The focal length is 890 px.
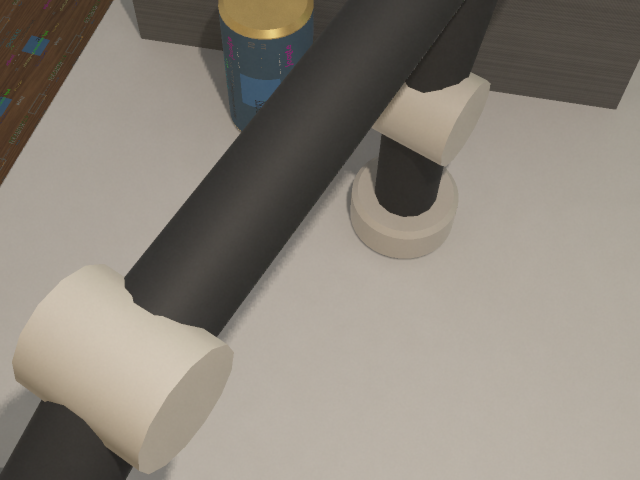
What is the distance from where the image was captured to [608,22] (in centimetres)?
64.5

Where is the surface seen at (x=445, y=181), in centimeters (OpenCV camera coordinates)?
(9.1, -4.2, 63.9)

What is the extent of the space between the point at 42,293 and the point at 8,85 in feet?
3.95

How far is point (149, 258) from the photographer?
354 millimetres

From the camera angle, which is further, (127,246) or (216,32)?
(216,32)

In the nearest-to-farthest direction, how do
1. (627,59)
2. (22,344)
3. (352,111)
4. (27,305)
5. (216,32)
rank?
(22,344) < (352,111) < (27,305) < (627,59) < (216,32)

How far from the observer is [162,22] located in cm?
73.1

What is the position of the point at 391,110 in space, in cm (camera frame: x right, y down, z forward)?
(4.3, -7.7, 52.9)

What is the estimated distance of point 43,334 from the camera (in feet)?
1.09

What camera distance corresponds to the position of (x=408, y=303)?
627 millimetres

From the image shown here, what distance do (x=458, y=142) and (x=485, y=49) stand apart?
0.563 feet

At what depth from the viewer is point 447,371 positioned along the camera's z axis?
1.971 ft

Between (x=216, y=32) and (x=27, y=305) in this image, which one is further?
(x=216, y=32)

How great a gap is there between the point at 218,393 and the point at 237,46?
1.028ft

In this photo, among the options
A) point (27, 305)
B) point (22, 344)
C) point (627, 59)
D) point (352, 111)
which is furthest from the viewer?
point (627, 59)

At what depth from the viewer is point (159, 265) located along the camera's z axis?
0.35 m

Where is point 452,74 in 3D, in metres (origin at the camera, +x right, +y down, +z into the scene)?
(0.077, -0.096, 0.513)

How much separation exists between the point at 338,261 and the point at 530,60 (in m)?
0.22

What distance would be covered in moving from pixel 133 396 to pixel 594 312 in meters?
0.40

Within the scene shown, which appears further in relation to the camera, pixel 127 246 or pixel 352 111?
pixel 127 246

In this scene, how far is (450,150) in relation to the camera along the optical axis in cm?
54.1

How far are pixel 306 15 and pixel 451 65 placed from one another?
14.0 centimetres

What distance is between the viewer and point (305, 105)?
1.245ft
